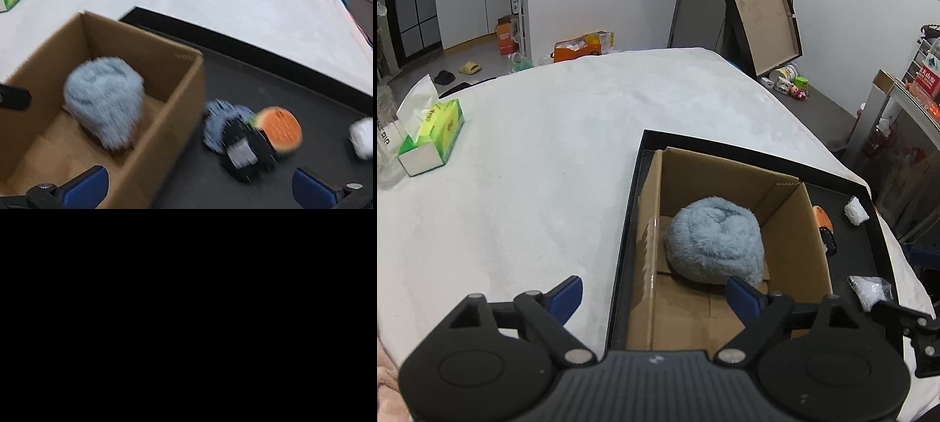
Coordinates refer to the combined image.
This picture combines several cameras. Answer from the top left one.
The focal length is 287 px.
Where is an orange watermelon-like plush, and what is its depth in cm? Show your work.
Position in the image: (282, 130)
Edges: (263, 109), (297, 148)
Span in the image = √((297 - 263)² + (148 - 109)²) = 52 px
True span ≈ 5.6 cm
Distance = focal length · true span / span in the image = 287 · 5.6 / 52 = 30.9 cm
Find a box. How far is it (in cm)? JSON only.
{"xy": [168, 115], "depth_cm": 22.5}
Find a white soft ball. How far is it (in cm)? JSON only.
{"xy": [367, 137], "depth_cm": 28.9}
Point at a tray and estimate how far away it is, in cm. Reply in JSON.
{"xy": [306, 92], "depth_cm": 36.4}
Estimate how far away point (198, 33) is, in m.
0.40
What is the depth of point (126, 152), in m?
0.30
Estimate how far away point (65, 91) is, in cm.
26.8
